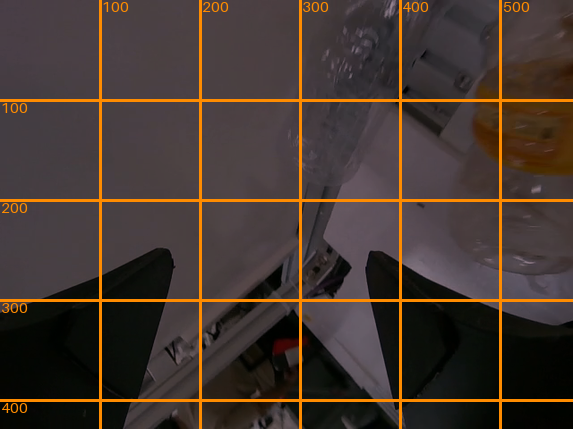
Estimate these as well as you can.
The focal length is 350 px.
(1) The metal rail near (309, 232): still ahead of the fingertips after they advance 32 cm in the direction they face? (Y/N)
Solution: N
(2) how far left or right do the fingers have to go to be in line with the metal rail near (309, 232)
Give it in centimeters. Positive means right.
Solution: +4.4
